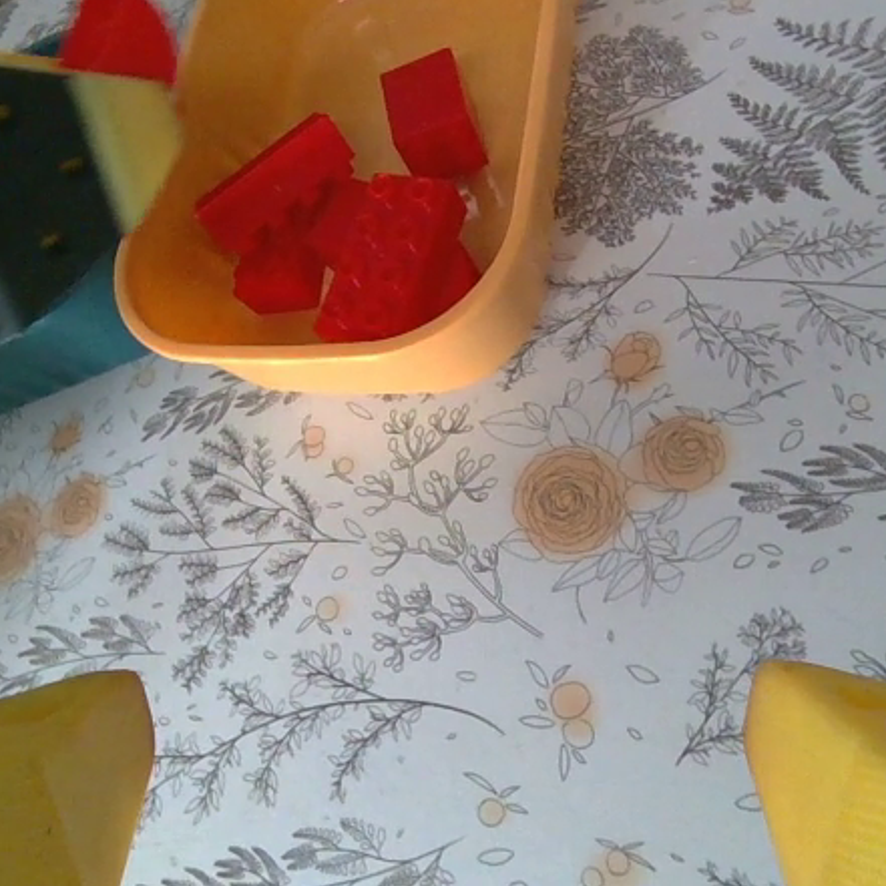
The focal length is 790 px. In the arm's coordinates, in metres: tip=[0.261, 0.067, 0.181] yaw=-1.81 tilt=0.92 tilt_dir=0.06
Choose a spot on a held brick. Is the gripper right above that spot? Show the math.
Held brick: pixel (119, 29)
Going straight down, the gripper lands at: (652, 737)
Offset right in the picture ≈ -0.082 m
Offset up in the picture ≈ 0.156 m
Picture right, in the arm's axes = (cos(yaw), sin(yaw)) = (cos(-1.81), sin(-1.81)) = (-0.237, -0.972)
Picture up, in the arm's axes = (-sin(yaw), cos(yaw)) = (0.972, -0.237)
Move = offset right × picture right + offset up × picture up = -0.082 × (-0.237, -0.972) + 0.156 × (0.972, -0.237) = (0.171, 0.043) m
New position = tip + move = (0.261, 0.067) + (0.171, 0.043) = (0.432, 0.110) m
Length of the move = √(0.171² + 0.043²) = 0.176 m
Lined up (within 0.02 m)? 0.176 ≥ 0.02, so no
